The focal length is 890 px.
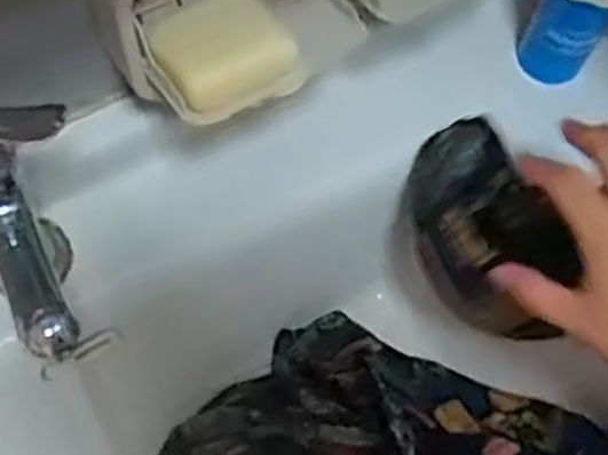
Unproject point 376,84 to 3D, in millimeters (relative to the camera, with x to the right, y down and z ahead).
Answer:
(53, -108, 671)

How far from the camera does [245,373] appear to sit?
674 mm

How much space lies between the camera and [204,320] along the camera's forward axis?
669mm

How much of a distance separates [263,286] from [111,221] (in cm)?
13.9

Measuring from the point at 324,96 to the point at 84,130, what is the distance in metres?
0.19

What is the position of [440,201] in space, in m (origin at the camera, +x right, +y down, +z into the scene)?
(0.086, -0.017, 0.579)

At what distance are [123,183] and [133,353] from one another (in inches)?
5.42

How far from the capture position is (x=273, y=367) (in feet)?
2.23

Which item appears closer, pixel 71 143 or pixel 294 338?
pixel 71 143

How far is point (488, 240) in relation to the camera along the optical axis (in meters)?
0.57

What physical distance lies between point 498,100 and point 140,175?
0.893 ft

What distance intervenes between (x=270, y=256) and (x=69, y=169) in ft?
0.60

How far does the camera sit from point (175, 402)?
0.66 m

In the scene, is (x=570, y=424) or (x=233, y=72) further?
(x=570, y=424)

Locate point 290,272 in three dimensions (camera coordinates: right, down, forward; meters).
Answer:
(-0.011, 0.035, 0.689)

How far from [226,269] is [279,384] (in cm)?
9.7

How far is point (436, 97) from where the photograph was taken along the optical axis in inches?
26.54

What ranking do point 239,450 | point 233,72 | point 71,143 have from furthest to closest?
1. point 239,450
2. point 71,143
3. point 233,72

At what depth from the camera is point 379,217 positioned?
693 mm

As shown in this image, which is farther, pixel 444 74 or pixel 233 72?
pixel 444 74

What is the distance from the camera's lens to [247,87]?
1.528 ft

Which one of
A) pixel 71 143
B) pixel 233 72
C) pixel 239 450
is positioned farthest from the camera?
pixel 239 450

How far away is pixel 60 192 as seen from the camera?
0.57 m
